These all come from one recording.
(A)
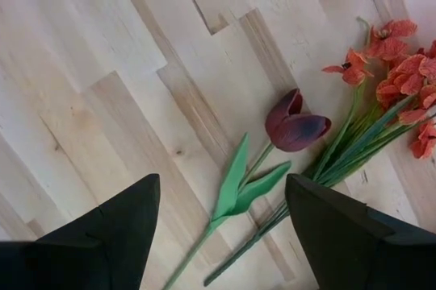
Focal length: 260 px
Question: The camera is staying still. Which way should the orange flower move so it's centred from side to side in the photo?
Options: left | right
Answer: left

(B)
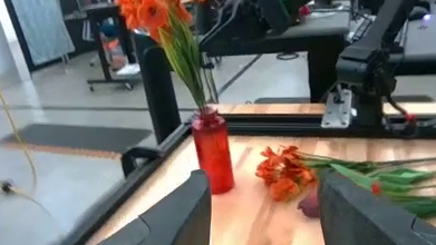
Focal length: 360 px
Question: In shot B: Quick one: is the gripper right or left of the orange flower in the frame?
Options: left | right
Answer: right

